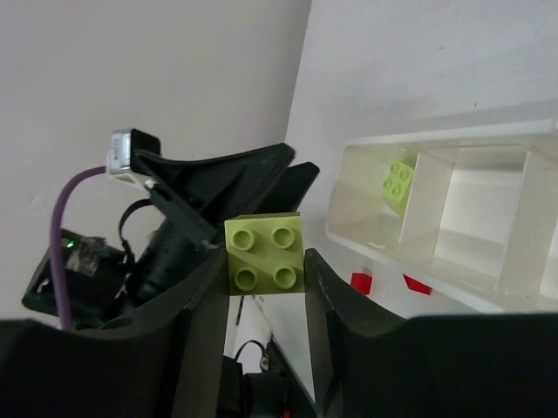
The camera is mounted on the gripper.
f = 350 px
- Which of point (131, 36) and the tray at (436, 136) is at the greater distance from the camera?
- Point (131, 36).
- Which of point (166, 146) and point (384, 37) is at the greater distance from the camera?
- Point (166, 146).
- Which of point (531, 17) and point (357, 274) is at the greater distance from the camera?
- Point (357, 274).
